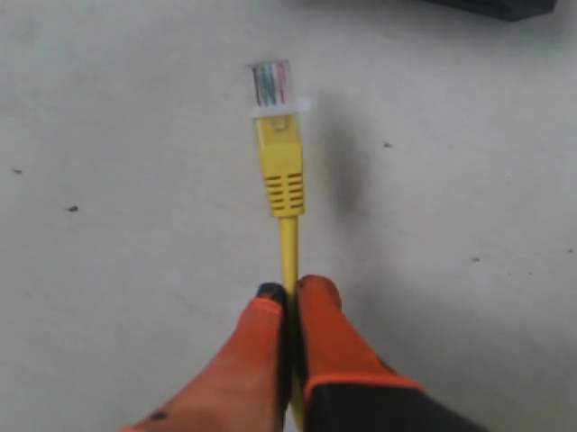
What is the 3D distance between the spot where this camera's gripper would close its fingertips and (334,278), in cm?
4.0

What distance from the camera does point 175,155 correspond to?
0.489 ft

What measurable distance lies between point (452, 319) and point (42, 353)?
15.5cm

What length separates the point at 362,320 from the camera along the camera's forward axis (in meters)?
0.161

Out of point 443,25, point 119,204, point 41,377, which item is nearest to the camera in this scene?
point 443,25

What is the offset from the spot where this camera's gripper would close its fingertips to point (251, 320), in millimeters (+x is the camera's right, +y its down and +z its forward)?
(-9, -8, -26)

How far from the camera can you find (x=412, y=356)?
0.163 m

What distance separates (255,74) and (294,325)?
61 mm

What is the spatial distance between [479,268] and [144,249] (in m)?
0.117

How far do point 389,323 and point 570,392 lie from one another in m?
0.072

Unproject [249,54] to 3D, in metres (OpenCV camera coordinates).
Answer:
(-0.012, -0.045, 0.139)

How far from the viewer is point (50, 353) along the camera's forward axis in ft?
0.569

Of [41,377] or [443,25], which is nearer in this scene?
[443,25]

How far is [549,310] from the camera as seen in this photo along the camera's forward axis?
0.155 meters

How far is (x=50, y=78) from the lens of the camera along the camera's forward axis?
14.5 cm

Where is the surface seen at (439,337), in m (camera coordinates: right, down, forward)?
(0.054, 0.050, 0.161)

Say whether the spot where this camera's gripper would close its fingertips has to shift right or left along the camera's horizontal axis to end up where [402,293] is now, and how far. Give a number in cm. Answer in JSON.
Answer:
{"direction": "right", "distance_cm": 3.9}

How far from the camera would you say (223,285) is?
161 mm

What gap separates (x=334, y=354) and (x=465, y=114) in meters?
0.094

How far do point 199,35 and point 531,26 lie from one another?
10.0cm

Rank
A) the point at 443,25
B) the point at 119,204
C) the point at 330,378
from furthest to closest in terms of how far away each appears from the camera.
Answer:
the point at 119,204 > the point at 443,25 > the point at 330,378

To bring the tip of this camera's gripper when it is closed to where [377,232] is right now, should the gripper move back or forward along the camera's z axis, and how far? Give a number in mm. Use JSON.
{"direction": "forward", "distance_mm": 32}

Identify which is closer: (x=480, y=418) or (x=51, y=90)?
(x=51, y=90)

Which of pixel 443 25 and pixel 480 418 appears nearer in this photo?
pixel 443 25

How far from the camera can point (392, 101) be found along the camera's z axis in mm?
140

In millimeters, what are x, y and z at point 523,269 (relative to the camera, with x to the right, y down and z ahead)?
(80, 24, 152)

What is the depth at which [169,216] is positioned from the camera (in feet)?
0.509
